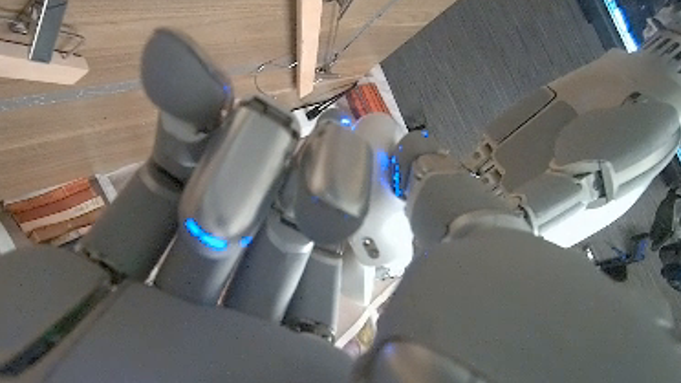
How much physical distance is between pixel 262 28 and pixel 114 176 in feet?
1.209

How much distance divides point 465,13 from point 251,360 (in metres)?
2.075

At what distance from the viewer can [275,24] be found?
0.495 metres

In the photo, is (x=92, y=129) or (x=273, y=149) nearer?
(x=273, y=149)

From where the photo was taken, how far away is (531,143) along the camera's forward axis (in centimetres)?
27.4

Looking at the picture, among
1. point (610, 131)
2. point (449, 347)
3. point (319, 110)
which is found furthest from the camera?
point (319, 110)

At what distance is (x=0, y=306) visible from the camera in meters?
0.055

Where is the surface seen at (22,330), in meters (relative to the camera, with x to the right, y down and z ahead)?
(-0.048, 0.019, 0.054)

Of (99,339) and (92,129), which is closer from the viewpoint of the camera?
(99,339)

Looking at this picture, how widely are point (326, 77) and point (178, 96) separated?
0.714 m

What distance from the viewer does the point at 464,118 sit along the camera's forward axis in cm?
203.6

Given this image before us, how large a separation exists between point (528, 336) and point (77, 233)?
680mm

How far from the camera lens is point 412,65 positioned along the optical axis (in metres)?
2.083

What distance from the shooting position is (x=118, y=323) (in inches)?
2.35

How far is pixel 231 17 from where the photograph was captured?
0.426m

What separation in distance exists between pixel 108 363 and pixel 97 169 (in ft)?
2.156

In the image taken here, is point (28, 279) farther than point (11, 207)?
No

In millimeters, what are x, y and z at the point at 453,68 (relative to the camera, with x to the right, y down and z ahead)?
(493, -514, 2002)

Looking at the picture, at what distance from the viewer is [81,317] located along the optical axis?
0.202ft

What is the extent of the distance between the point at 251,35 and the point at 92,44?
0.631ft

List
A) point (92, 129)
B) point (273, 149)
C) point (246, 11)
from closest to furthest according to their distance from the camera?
point (273, 149)
point (246, 11)
point (92, 129)

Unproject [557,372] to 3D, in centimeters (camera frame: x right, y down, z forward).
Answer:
(2.4, 1.9, 5.0)

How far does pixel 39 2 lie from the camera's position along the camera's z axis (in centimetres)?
26.3
